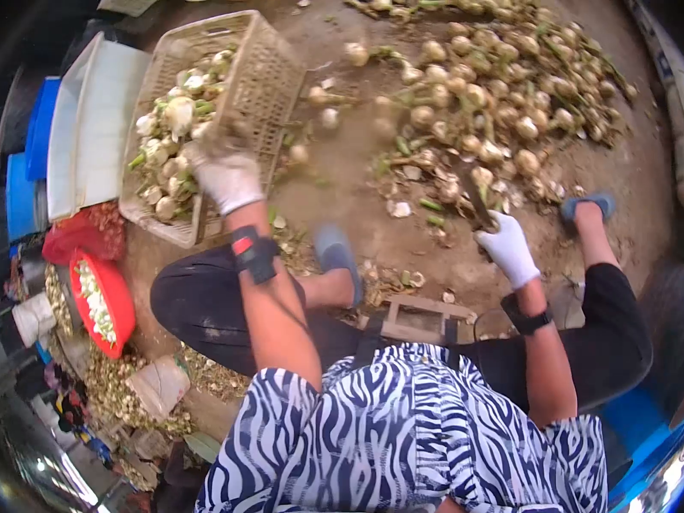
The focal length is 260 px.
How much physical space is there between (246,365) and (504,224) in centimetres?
45.3

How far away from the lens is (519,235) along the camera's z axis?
32.5 cm

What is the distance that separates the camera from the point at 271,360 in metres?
0.310

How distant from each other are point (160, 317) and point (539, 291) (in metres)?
0.570

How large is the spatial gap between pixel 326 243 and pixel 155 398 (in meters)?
1.046

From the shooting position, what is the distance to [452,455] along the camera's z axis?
0.517 ft

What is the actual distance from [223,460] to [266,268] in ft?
0.717

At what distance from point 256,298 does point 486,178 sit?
0.538m

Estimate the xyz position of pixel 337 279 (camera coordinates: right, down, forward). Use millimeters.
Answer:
(-11, 51, 590)

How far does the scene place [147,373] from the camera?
85.0 centimetres

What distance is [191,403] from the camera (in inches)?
44.29

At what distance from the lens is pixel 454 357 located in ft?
1.277

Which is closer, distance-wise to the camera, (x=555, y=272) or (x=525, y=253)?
(x=525, y=253)

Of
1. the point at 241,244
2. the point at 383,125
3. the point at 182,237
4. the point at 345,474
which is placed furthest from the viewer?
the point at 383,125

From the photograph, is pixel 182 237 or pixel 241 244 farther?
pixel 182 237

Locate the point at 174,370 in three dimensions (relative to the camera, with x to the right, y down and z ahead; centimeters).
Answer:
(-79.9, 52.9, 98.3)

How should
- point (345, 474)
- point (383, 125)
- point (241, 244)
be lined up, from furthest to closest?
point (383, 125)
point (241, 244)
point (345, 474)

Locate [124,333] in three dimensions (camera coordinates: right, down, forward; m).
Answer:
(-1.258, 0.419, 1.083)

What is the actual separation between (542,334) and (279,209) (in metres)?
0.663

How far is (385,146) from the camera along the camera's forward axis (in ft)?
1.899

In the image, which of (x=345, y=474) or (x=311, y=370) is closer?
(x=345, y=474)

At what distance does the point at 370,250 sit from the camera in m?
0.679

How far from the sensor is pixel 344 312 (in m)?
0.734
